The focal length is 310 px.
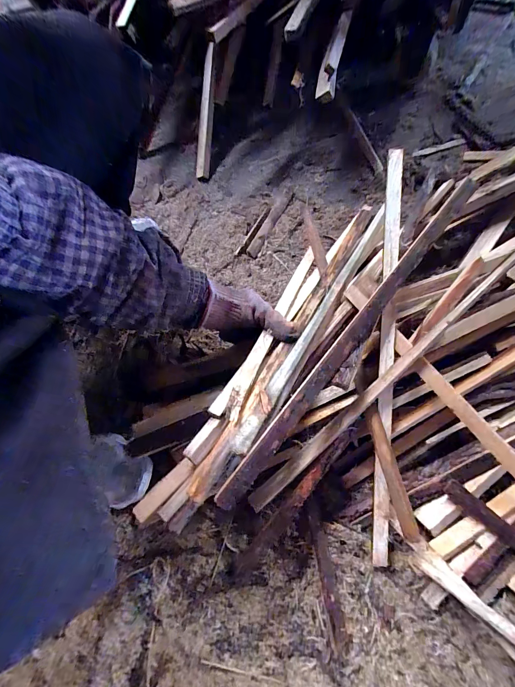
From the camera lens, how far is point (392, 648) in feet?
1.123

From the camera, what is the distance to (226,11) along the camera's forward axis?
580 mm

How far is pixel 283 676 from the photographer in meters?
0.352

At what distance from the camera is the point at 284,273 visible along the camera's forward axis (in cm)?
55.8

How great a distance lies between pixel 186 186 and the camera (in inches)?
26.43

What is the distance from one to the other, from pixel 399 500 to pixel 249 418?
181 millimetres

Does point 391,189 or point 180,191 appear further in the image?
point 180,191

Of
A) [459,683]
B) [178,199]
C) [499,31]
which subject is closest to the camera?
[459,683]

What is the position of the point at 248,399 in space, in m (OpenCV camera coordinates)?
(-0.010, 0.062, 0.345)

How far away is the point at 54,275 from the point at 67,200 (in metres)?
0.063

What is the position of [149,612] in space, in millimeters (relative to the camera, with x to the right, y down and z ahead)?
(-130, 322, 373)

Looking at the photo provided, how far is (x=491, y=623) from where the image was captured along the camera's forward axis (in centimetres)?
30.5

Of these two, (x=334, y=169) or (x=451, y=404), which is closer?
(x=451, y=404)

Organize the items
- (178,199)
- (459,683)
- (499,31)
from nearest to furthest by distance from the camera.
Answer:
(459,683) → (178,199) → (499,31)

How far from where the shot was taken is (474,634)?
1.139 ft

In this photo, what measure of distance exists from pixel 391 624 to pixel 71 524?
15.17 inches

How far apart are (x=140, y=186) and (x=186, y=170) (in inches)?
4.31

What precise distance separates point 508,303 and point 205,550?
49.3 centimetres

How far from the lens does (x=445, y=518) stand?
14.65 inches

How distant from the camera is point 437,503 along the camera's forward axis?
38.2cm

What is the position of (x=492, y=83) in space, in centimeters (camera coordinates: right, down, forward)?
(54.9, -60.6, 72.7)

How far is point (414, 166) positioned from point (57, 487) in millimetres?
786

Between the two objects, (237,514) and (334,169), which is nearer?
(237,514)
